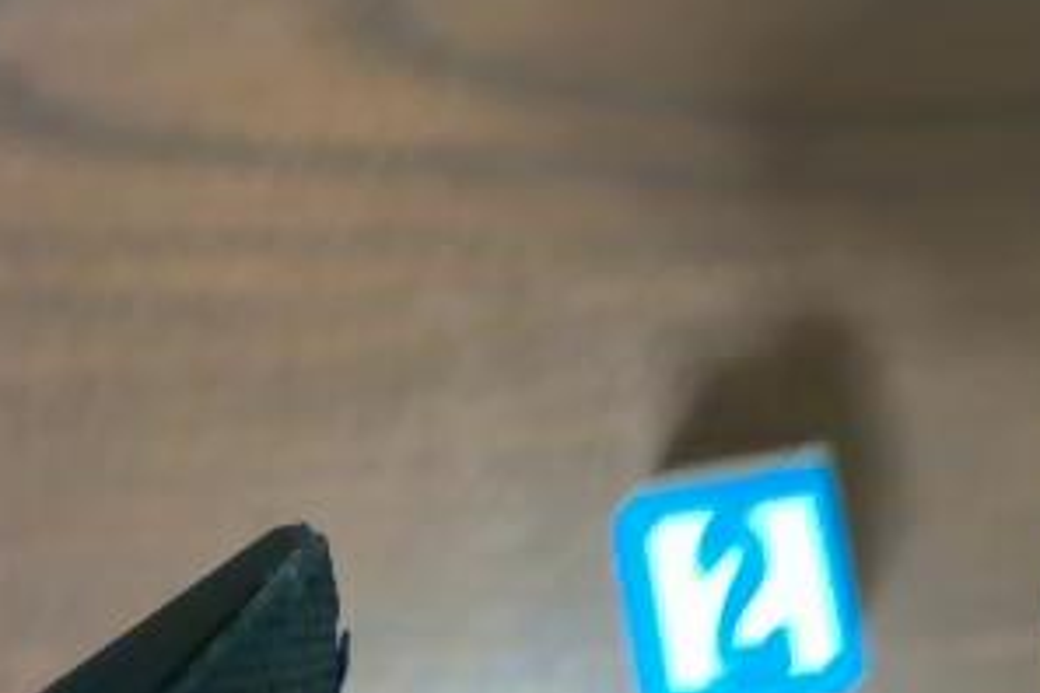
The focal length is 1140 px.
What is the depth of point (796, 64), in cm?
19.1
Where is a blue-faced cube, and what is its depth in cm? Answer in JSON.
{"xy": [737, 572], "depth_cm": 15.0}
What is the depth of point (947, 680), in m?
0.174
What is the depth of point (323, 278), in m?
0.197
